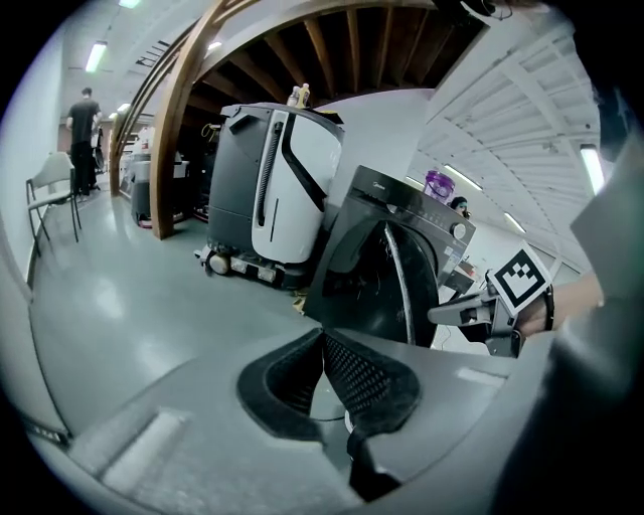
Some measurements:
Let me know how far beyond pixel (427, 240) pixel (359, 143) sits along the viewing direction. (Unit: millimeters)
1037mm
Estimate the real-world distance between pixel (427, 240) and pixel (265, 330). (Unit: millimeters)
893mm
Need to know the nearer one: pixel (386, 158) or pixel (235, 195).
Pixel (235, 195)
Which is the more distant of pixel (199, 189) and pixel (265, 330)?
Pixel (199, 189)
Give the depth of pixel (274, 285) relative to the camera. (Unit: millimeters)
1043mm
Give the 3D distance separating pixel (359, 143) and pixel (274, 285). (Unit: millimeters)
1870mm
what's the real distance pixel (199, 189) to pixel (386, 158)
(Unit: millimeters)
2268mm
